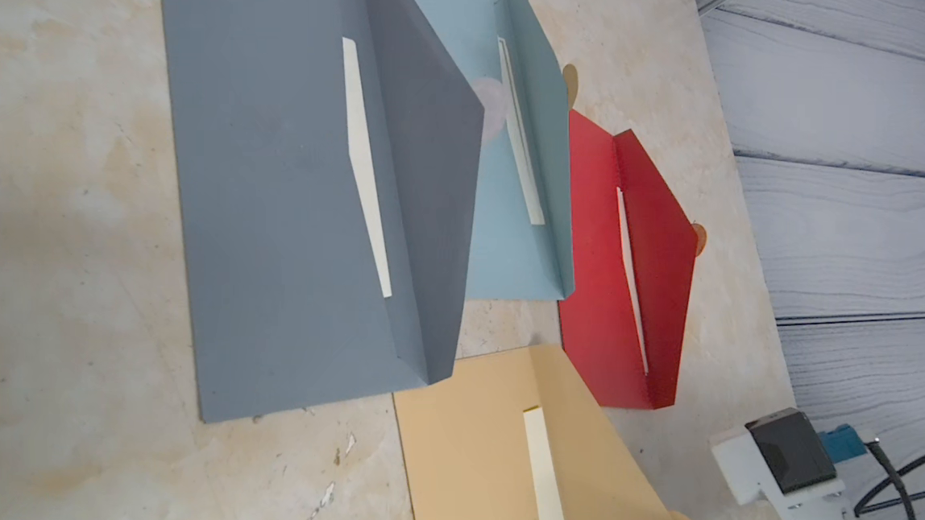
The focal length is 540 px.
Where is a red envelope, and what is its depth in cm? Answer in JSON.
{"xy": [623, 335], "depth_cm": 40.3}
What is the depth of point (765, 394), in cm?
58.5
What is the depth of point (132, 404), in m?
0.181
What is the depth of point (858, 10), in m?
0.635
